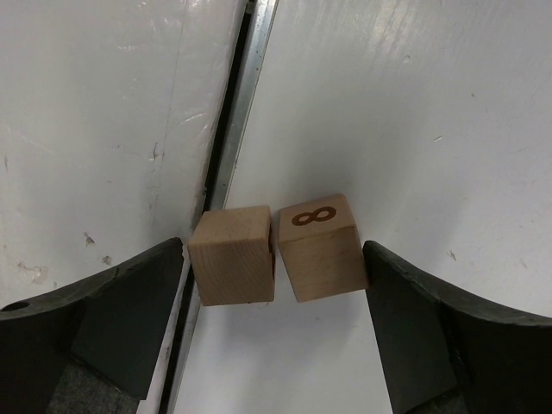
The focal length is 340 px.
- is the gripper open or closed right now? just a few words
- open, at least partly
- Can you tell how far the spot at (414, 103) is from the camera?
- 132 mm
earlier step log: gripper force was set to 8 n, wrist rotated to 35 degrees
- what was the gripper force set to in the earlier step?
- 8 n
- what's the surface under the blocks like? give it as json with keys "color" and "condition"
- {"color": "white", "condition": "scuffed and marked"}
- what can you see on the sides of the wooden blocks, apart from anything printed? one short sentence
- the sides show a light, natural wood grain.
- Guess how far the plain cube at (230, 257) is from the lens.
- 127 mm
